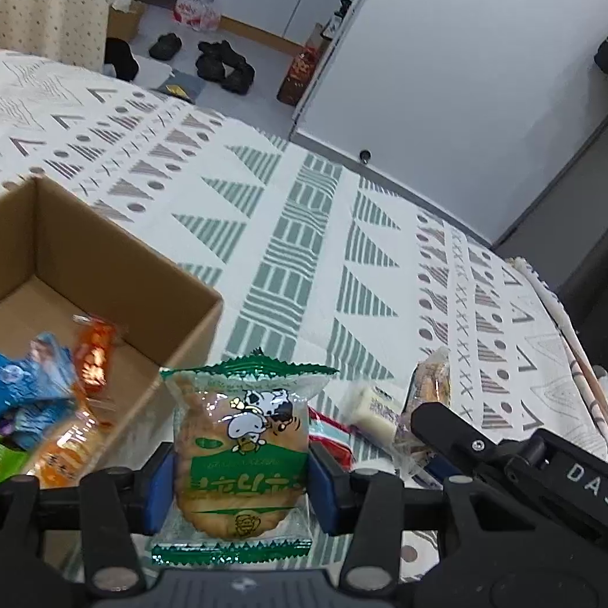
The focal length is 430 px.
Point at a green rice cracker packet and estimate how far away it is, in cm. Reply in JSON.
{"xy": [241, 456], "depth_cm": 12.5}
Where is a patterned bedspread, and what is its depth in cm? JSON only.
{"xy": [305, 241], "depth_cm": 44.1}
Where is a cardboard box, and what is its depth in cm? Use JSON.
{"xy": [27, 287], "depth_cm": 28.7}
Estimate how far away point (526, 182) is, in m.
1.236
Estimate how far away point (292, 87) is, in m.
1.558
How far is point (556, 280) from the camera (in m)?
1.079
